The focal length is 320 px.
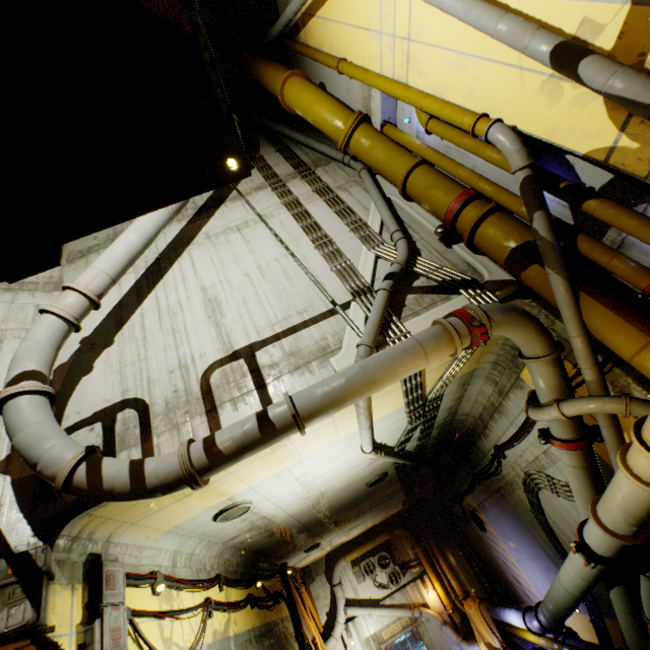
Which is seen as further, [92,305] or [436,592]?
[436,592]

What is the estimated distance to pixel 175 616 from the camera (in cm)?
590

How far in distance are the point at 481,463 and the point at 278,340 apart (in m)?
8.46

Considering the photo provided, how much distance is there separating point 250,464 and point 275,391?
1712mm

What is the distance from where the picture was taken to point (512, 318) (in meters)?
4.89

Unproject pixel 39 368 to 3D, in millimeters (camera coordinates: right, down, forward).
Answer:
(-4244, 641, 4824)

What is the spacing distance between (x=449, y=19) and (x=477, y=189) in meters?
2.49

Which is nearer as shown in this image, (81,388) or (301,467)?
(81,388)

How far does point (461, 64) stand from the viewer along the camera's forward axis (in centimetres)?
498

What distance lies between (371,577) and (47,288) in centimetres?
1948

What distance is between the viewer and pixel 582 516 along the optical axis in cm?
571

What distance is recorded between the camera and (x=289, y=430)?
4.33 metres

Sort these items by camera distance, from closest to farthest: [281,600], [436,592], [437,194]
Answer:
[437,194], [281,600], [436,592]

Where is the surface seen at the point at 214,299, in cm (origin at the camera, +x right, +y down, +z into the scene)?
(-228, -54, 673)

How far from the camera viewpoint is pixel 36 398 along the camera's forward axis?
4.54 m

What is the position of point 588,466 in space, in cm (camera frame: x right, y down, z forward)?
(430, 231, 531)

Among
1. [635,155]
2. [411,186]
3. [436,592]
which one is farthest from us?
[436,592]

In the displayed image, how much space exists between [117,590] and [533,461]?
8540 millimetres

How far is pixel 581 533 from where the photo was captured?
5.23 metres

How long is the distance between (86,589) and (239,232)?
7109 millimetres

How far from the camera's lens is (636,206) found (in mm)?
4074

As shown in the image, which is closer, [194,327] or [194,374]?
[194,374]

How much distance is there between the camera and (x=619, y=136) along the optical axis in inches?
140
